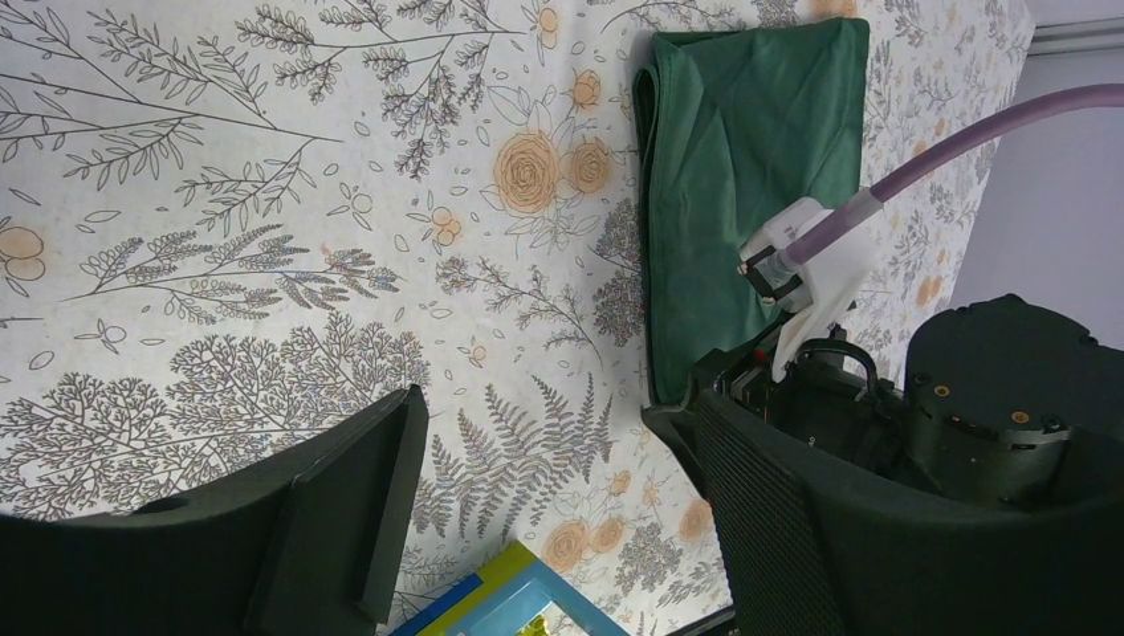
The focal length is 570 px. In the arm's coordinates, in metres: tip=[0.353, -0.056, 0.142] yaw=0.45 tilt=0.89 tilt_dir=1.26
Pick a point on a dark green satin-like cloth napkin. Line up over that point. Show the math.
Dark green satin-like cloth napkin: at (746, 98)
Going straight down, the gripper lands at: (363, 304)
Offset right in the picture ≈ 0.253 m
Offset up in the picture ≈ 0.100 m
Picture right, in the arm's axes = (cos(yaw), sin(yaw)) = (cos(0.45), sin(0.45)) = (0.900, 0.435)
Picture up, in the arm's axes = (-sin(yaw), cos(yaw)) = (-0.435, 0.900)
Move = offset right × picture right + offset up × picture up = 0.253 × (0.900, 0.435) + 0.100 × (-0.435, 0.900) = (0.184, 0.200) m
New position = tip + move = (0.353, -0.056) + (0.184, 0.200) = (0.537, 0.144) m
Length of the move = √(0.184² + 0.200²) = 0.272 m
Already lined up (within 0.02 m)? 0.272 ≥ 0.02, so no
